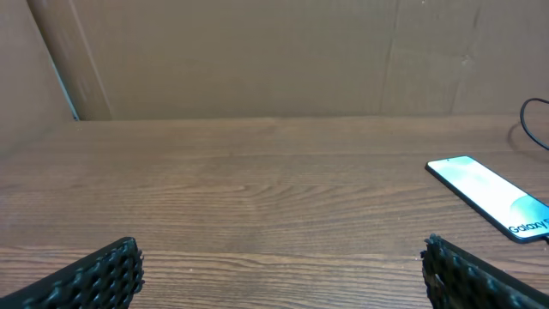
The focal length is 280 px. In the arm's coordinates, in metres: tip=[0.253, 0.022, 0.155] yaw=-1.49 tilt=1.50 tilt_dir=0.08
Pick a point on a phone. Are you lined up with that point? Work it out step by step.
Phone: pixel (517, 214)
Going straight down, the gripper lands: below the picture
Error right in the picture ≈ 0.277 m
Error up in the picture ≈ 0.179 m
Picture right, in the arm's axes = (cos(yaw), sin(yaw)) = (cos(-1.49), sin(-1.49)) = (0.081, -0.997)
Picture up, in the arm's axes = (-sin(yaw), cos(yaw)) = (0.997, 0.081)
Move = error right · picture right + error up · picture up = 0.277 · (0.081, -0.997) + 0.179 · (0.997, 0.081) = (0.201, -0.262) m
New position = tip + move = (0.253, 0.022) + (0.201, -0.262) = (0.454, -0.240) m
Distance to move = √(0.201² + (-0.262)²) = 0.330 m
Lined up (within 0.02 m)? 0.330 ≥ 0.02, so no
